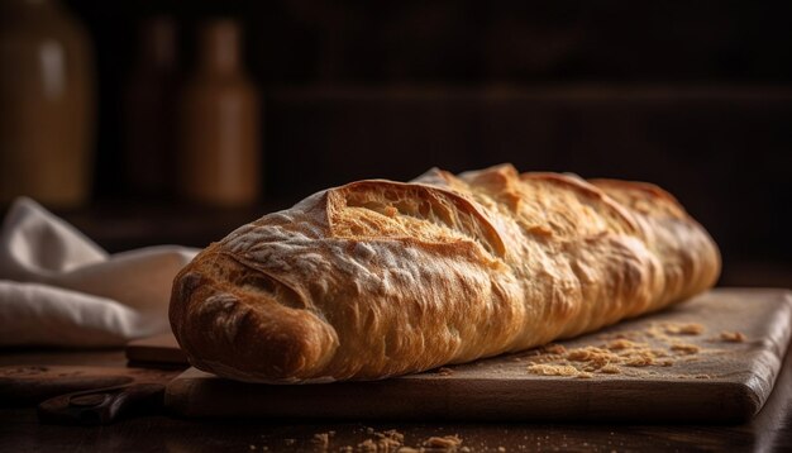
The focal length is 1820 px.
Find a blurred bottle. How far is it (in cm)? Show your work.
Pixel: (219, 123)
Endpoints: (219, 20), (219, 205)
Apparent span = 205 − 20 = 185 px
True span ≈ 19.5 cm
Distance from the camera = focal length × true span ÷ apparent span = 1820 × 19.5 ÷ 185 = 191.8 cm
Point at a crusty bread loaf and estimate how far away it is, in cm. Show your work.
Pixel: (432, 272)
Endpoints: (170, 314), (705, 234)
Apparent span = √((705 − 170)² + (314 − 234)²) = 541 px
True span ≈ 28.6 cm
Distance from the camera = focal length × true span ÷ apparent span = 1820 × 28.6 ÷ 541 = 96.2 cm
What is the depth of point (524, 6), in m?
2.027
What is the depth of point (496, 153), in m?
2.000
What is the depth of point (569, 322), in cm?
103.5
